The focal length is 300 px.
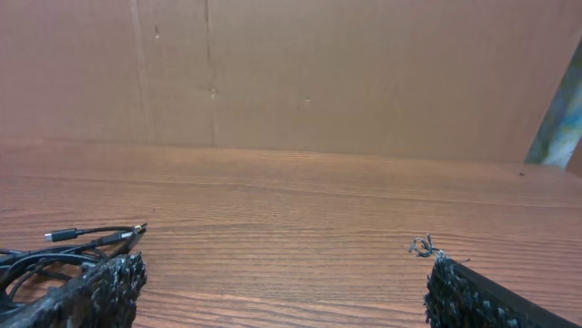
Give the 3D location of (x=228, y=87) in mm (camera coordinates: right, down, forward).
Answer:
(-119, -149, 587)

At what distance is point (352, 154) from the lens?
24.69 inches

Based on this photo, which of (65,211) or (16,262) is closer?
(16,262)

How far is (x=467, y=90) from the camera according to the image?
0.570m

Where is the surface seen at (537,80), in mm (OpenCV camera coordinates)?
(475, -156, 556)

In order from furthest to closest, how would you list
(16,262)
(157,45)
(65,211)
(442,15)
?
(157,45) → (442,15) → (65,211) → (16,262)

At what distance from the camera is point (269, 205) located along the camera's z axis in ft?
1.462

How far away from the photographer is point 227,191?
1.562 feet

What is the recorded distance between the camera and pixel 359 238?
0.385 meters

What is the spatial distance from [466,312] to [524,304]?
17mm

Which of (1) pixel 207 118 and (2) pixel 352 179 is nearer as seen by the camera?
(2) pixel 352 179

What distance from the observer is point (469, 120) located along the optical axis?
594mm

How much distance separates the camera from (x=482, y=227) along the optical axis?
16.43 inches

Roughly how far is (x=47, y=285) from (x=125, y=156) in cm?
32.2

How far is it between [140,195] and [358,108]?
0.427 metres

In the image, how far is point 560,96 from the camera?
56.6 cm

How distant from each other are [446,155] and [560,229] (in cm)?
24.1
